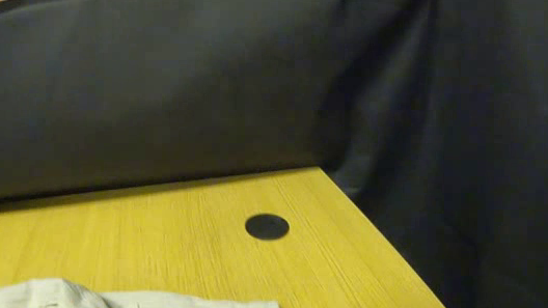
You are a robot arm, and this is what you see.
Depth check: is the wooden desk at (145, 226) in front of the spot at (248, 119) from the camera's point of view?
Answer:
Yes
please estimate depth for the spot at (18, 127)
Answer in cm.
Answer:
32.7 cm
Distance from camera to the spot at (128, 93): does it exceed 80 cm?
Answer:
No
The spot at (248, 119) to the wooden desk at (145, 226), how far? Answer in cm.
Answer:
20.9 cm
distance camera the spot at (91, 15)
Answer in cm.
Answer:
31.7 cm
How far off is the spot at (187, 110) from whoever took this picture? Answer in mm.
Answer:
409 mm
